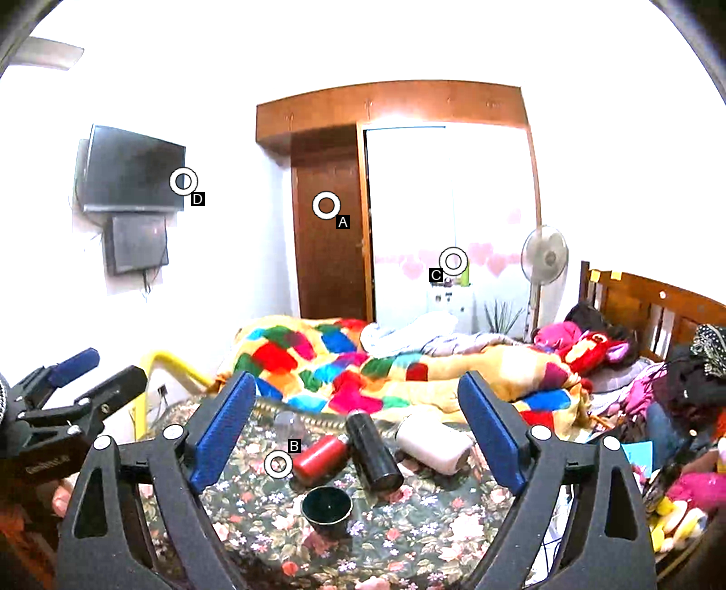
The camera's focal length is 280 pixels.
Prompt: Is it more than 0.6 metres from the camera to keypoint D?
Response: Yes.

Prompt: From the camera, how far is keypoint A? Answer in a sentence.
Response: It's about 2.92 metres away.

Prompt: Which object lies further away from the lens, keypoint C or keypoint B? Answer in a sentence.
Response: It's keypoint C.

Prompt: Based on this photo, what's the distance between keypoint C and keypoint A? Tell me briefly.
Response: ~1.51 metres

